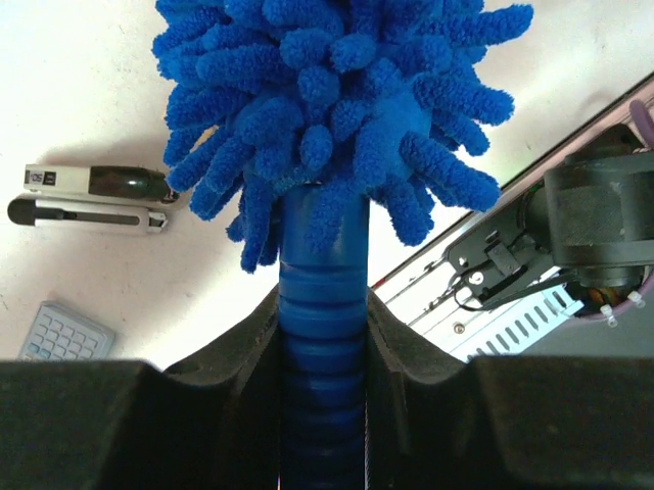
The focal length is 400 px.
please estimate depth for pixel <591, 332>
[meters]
0.369
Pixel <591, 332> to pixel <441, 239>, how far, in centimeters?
16.2
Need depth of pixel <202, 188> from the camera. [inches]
4.0
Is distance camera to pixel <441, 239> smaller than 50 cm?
yes
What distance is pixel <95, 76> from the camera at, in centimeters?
40.2
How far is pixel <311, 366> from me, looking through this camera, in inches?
4.0
